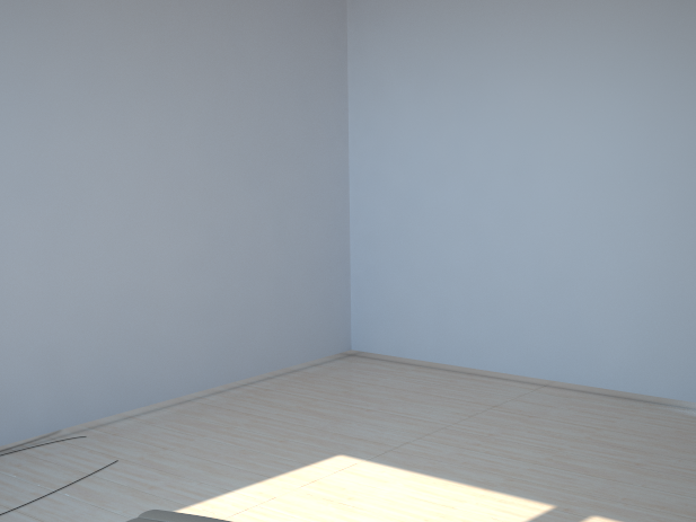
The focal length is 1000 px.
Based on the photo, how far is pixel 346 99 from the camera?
7232mm

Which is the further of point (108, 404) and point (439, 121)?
point (439, 121)

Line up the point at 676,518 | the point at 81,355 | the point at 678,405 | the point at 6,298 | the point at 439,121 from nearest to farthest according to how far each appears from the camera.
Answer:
the point at 676,518 → the point at 6,298 → the point at 81,355 → the point at 678,405 → the point at 439,121

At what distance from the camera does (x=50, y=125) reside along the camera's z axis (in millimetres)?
5302

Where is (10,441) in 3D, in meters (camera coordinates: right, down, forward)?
(-1.78, 0.95, 5.23)

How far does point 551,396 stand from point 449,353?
0.92 metres

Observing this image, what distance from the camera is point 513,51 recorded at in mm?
6383

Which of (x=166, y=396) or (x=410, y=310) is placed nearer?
(x=166, y=396)

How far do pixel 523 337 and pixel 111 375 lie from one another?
2649 millimetres

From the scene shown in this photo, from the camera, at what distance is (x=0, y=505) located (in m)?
4.43

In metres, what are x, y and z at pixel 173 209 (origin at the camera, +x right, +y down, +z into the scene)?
(-1.05, -0.31, 6.01)

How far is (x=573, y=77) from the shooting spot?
615 centimetres

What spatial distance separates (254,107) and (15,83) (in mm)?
1759

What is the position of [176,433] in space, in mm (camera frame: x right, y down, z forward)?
(-952, 958, 5509)

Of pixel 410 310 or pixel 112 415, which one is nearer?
pixel 112 415

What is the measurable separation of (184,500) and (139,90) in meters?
2.47

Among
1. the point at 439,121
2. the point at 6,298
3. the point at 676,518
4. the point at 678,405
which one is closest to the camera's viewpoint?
the point at 676,518

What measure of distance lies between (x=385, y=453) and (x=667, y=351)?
195 cm

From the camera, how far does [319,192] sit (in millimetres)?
7063

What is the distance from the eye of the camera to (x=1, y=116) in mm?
5077

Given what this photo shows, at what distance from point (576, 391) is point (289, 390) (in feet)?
6.00

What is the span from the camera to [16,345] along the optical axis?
17.1ft

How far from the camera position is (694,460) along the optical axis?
16.2ft
